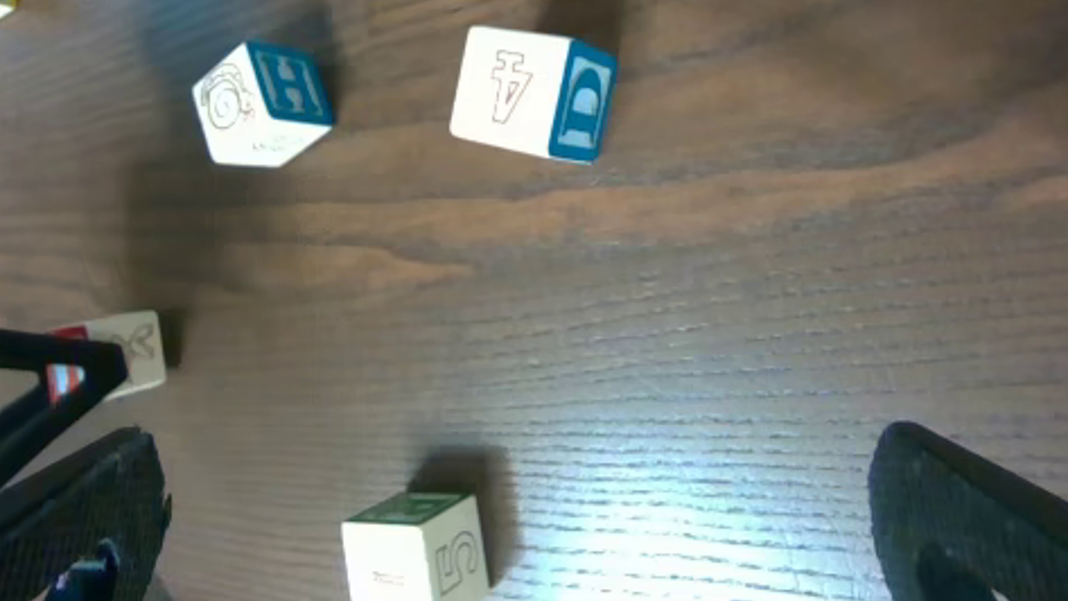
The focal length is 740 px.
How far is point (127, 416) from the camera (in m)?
0.322
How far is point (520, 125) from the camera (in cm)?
18.3
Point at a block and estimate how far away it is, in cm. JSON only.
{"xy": [536, 82], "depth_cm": 18.1}
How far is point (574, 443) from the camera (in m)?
0.208
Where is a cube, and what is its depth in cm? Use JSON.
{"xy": [414, 538], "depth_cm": 20.0}
